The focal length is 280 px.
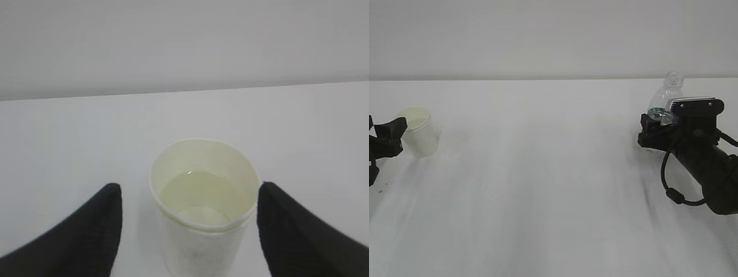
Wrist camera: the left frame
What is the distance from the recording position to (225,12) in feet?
1.308

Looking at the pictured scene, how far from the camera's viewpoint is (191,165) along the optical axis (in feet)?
0.688

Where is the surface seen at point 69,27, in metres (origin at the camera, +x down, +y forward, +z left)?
(-0.138, 0.387, 0.156)

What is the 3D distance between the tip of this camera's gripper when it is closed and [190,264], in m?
0.079

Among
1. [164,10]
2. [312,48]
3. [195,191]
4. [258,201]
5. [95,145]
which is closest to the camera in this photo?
[258,201]

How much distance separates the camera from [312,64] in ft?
1.552

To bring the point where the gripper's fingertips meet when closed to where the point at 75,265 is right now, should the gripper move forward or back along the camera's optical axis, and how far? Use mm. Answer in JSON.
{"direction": "back", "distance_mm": 45}

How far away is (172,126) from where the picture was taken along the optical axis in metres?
0.370

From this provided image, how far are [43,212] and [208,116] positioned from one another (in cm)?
22.7

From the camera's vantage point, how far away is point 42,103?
415mm

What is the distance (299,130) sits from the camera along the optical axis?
36.2 centimetres

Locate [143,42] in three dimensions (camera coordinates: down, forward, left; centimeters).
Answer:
(-12.6, 41.2, 5.9)

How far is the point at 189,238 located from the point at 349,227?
0.167m

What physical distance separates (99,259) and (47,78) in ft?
1.311

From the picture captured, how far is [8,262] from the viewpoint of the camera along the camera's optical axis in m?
0.066

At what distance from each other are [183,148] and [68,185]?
147 millimetres

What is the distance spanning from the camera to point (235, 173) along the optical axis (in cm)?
19.7

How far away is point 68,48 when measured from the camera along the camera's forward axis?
40.5 centimetres

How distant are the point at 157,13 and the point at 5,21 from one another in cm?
19.8

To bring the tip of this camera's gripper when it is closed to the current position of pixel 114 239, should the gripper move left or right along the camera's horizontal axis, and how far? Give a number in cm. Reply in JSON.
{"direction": "left", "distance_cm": 2.9}

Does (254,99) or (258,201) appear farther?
(254,99)

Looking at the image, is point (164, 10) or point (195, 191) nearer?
point (195, 191)

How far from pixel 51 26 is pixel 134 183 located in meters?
0.251

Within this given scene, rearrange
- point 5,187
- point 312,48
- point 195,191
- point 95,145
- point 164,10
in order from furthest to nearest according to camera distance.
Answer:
point 312,48 → point 164,10 → point 95,145 → point 5,187 → point 195,191

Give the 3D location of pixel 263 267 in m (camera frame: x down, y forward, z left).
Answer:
(0.105, 0.216, -0.060)

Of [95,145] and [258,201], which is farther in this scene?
[95,145]

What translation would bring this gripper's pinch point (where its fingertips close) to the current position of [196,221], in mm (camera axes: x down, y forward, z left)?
(49, 128, -9)
